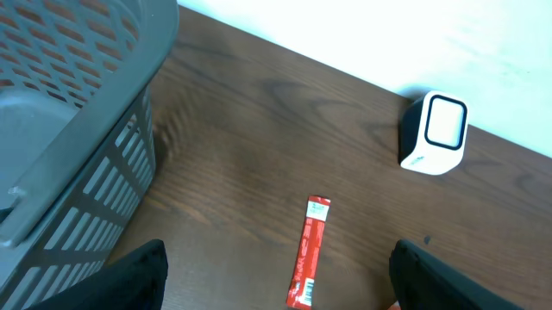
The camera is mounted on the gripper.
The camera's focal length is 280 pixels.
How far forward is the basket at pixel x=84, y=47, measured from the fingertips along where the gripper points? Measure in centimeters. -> I'd say 19.3 centimeters.
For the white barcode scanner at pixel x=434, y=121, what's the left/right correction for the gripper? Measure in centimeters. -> Estimate: 25.3 centimeters right.
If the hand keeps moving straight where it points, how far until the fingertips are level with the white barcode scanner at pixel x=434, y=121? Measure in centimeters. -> 36.2 centimeters along the approach axis.
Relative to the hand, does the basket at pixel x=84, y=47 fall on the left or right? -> The basket at pixel x=84, y=47? left.
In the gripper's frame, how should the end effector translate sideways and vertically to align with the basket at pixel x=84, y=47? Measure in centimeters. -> The gripper should go 17.2 centimeters left and 5.0 centimeters up.
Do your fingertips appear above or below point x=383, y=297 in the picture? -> The fingertips appear above point x=383, y=297 in the picture.
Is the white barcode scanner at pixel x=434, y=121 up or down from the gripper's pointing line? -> You'd move down.
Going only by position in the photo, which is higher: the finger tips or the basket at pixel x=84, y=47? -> In the photo, the basket at pixel x=84, y=47 appears higher than the finger tips.
